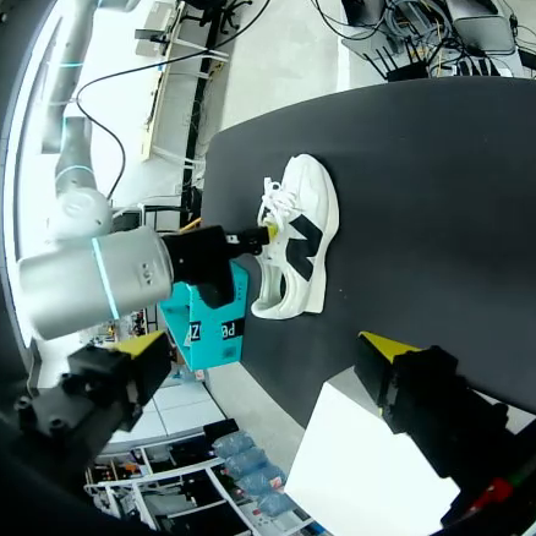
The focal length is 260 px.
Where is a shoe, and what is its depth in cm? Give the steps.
Position in the image: (297, 203)
Endpoints: (290, 317), (303, 154)
Span in the image = sqrt((303 - 290)^2 + (317 - 154)^2) = 164 px
Actual span: about 27.8 cm
Depth = focal length * actual span / span in the image = 260 * 27.8 / 164 = 44.1 cm
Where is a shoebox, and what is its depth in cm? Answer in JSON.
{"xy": [206, 334], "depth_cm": 63.4}
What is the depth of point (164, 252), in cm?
27.2
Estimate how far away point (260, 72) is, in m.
1.993
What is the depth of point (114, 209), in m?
2.613
